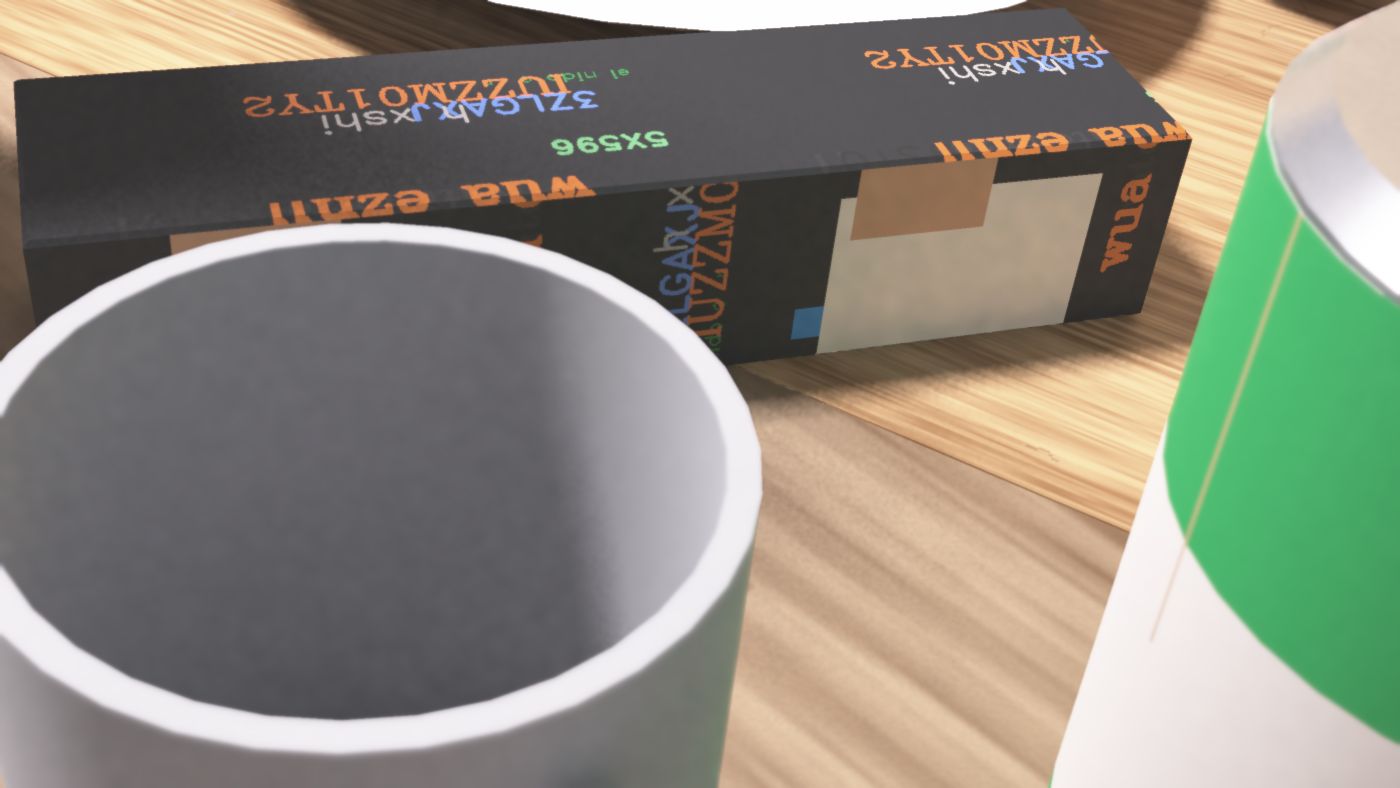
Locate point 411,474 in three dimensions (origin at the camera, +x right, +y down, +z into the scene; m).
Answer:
(-0.032, 0.009, 0.201)

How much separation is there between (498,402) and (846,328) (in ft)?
0.378

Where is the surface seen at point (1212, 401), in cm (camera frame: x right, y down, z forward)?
(4.6, 0.1, 16.4)

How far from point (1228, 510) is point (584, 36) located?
0.247 meters

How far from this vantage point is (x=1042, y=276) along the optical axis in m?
0.305

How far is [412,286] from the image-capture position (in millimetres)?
185

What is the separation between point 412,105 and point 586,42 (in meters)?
0.036

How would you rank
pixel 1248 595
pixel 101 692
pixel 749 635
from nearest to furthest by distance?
pixel 101 692
pixel 1248 595
pixel 749 635

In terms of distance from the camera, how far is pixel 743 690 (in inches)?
9.51

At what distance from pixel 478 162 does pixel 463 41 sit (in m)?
0.114

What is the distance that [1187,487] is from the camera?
0.555ft

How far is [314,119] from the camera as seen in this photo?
0.274m

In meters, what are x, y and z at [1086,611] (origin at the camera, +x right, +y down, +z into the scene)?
(0.055, 0.031, 0.259)

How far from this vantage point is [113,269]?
24.9cm

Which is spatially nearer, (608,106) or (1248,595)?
(1248,595)

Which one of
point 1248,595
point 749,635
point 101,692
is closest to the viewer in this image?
point 101,692

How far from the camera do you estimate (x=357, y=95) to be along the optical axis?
0.281 m

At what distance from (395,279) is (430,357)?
0.034 ft

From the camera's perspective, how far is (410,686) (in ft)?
0.731

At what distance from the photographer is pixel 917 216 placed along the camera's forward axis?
0.288 meters

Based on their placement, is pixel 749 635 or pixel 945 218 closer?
pixel 749 635

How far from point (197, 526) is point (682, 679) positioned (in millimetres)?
71
